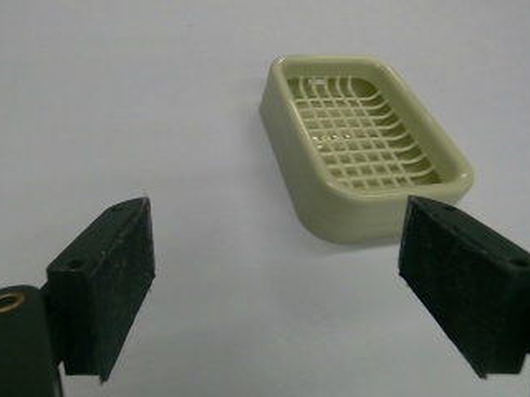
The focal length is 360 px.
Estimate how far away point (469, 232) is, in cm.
7.9
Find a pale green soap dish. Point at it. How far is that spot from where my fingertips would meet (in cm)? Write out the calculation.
Where the fingertips would meet: at (270, 222), depth: about 11.4 cm
Pale green soap dish: at (365, 151), depth: about 20.0 cm
Forward = object depth - fingertip depth = 20.0 - 11.4 = 8.6 cm
Right of the fingertips: about 6.0 cm
Down from the fingertips: about -3.4 cm
Distance = sqrt(forward^2 + right^2 + down^2) = sqrt(8.6^2 + 6.0^2 + (-3.4)^2) = 11.0 cm
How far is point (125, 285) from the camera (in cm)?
8.0
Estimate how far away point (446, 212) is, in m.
0.088
